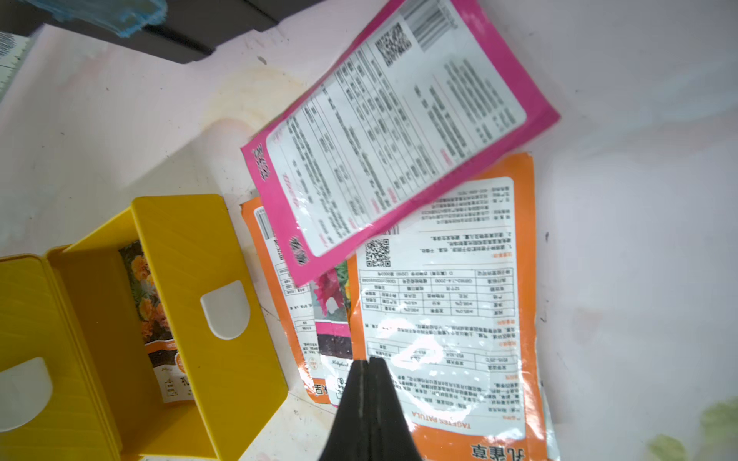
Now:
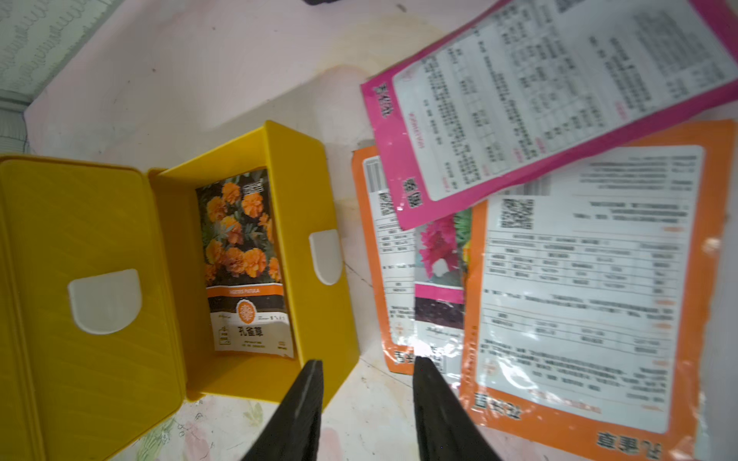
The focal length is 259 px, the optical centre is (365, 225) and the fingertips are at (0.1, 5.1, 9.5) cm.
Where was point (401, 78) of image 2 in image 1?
[272, 140]
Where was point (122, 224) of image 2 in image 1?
[19, 314]
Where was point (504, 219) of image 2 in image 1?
[368, 258]
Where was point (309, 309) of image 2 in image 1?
[212, 368]
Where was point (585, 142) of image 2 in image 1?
[424, 189]
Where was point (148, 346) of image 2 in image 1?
[69, 426]
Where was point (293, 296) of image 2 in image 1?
[186, 362]
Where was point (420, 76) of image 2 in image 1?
[286, 137]
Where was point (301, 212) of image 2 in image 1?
[191, 275]
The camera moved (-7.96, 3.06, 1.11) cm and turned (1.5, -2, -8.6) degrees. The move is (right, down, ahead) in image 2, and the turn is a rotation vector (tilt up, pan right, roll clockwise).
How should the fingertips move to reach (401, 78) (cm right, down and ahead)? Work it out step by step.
Match in image 1: (272, 140)
Lens distortion: small
Corrected for the turn = (272, 140) rotated by (-1.5, 2, 8.6) degrees = (296, 136)
Disparity in x = 296 - 401 = -105 px
Pixels from centre = 296 - 365 = -69 px
Depth = (focal length * move right - pixels from centre * move ahead) / disparity = (259 * (-7.96) - (-69) * 1.11) / (-105) = (-2061.64 - (-76.59)) / (-105) = -1985.05 / (-105) = 18.9 cm
Right of the camera ~ 2.7 cm
Down from the camera ~ -10.0 cm
From the fingertips = (right, down, depth) - fingertips = (2.7, -10.0, 18.9) - (0.1, 5.1, 9.5) = (2.6, -15.1, 9.4) cm
Is that point where the fingertips would close? no
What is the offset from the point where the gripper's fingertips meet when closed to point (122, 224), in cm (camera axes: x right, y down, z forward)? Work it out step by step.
Match in image 1: (19, 314)
Lens distortion: small
Corrected for the turn = (19, 314) rotated by (-1.5, 2, 8.6) degrees = (32, 267)
Disparity in x = 32 - 122 = -90 px
Pixels from centre = 32 - 365 = -333 px
Depth = (focal length * move right - pixels from centre * move ahead) / disparity = (259 * (-7.96) - (-333) * 1.11) / (-90) = (-2061.64 - (-369.63)) / (-90) = -1692.01 / (-90) = 18.8 cm
Right of the camera = (x - centre x) * depth / focal length = (122 - 365) * 18.8 / 259 = -17.6 cm
Down from the camera = (y - centre y) * depth / focal length = (224 - 225) * 18.8 / 259 = -0.1 cm
From the fingertips = (right, down, depth) - fingertips = (-17.6, -0.1, 18.8) - (0.1, 5.1, 9.5) = (-17.7, -5.2, 9.3) cm
Is that point where the fingertips would close? no
